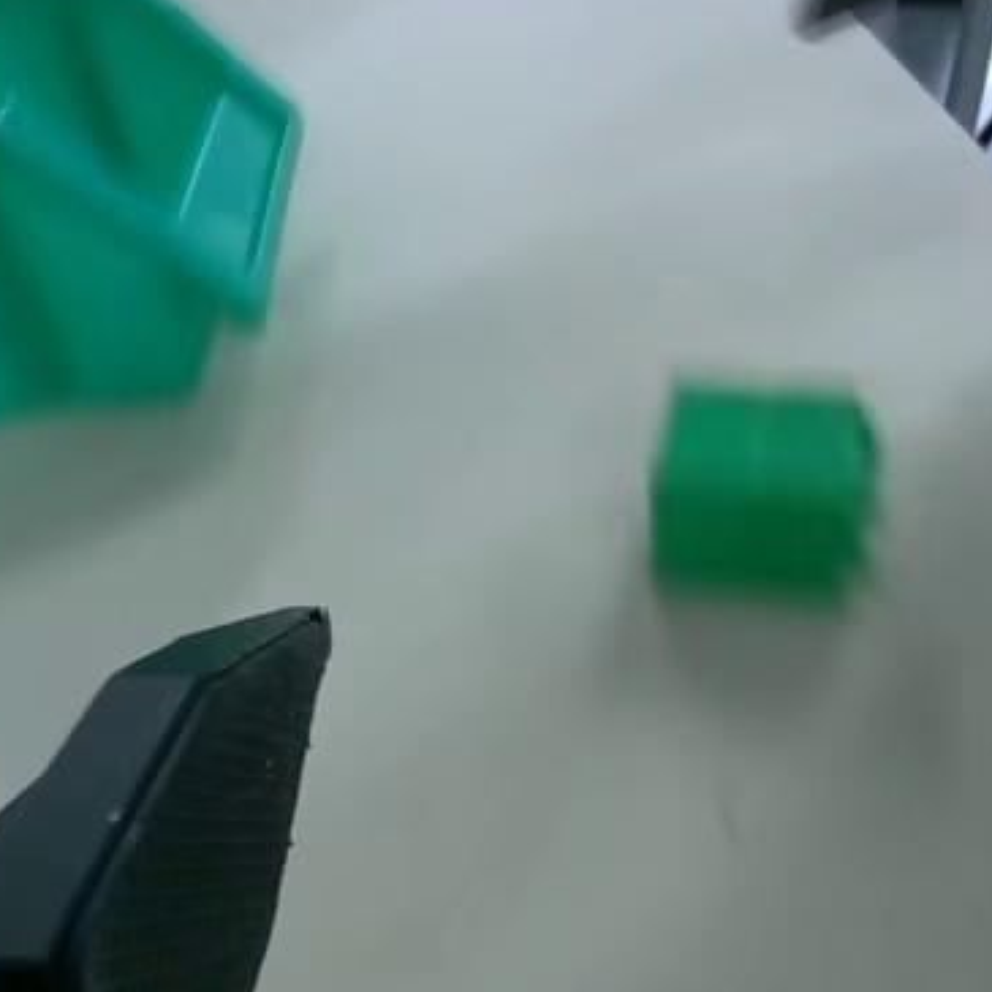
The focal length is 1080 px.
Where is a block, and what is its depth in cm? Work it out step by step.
Position in the image: (762, 485)
Edge pixels: (650, 481), (875, 498)
Size in the image = sqrt((875 - 650)**2 + (498 - 481)**2) = 226 px
Real size ~ 4.1 cm
Depth = focal length * real size / size in the image = 1080 * 4.1 / 226 = 19.6 cm
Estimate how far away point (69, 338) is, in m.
0.276
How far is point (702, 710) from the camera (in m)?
0.197
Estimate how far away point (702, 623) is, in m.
0.212
